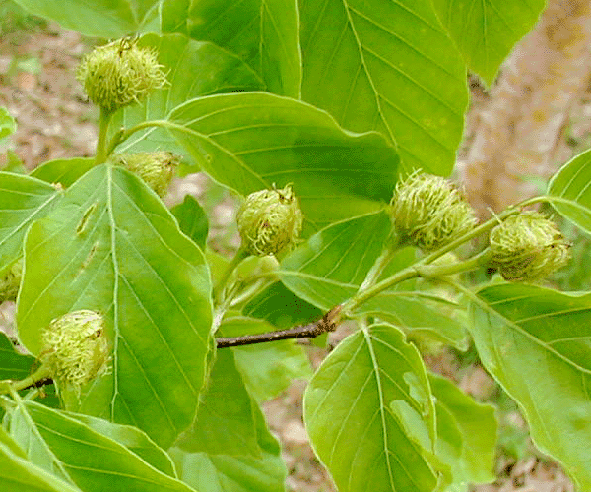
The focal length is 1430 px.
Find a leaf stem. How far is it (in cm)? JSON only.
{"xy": [133, 130], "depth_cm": 34.5}
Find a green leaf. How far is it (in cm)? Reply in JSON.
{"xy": [129, 293], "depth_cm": 32.6}
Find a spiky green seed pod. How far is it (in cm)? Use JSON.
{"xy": [119, 74], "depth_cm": 33.8}
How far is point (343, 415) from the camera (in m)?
0.342
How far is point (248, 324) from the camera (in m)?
0.377
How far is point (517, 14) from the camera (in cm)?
38.2
